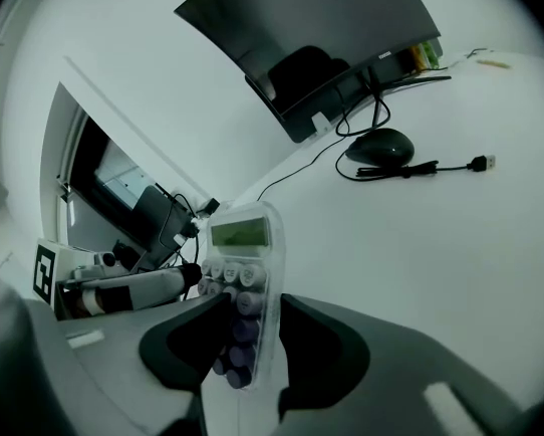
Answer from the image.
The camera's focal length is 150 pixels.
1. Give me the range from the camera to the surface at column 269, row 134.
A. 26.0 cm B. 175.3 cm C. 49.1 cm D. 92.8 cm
C.
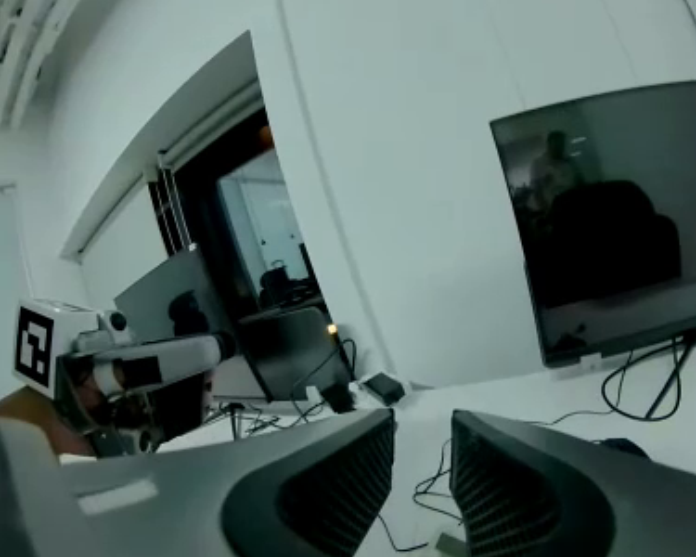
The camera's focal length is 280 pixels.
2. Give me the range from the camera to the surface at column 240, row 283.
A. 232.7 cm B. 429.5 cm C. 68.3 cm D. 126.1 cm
D.
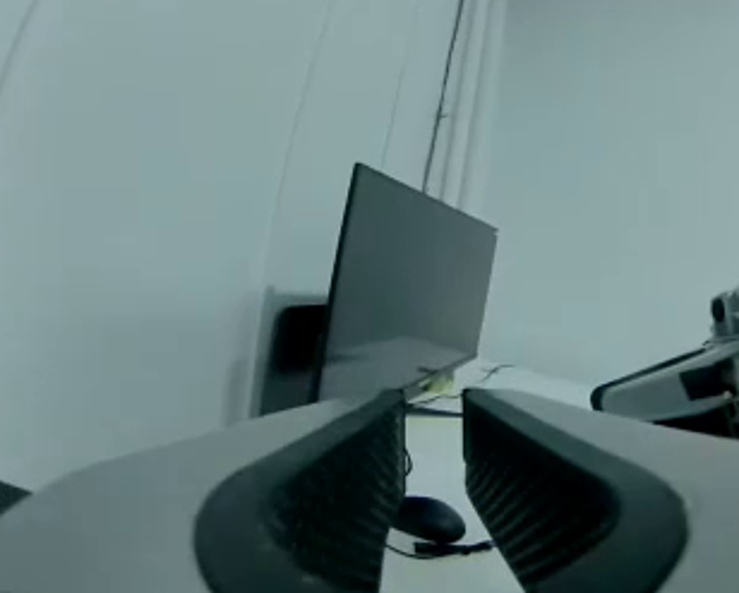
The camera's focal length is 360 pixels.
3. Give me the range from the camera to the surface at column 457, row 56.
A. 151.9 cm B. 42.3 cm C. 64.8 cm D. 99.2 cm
D.
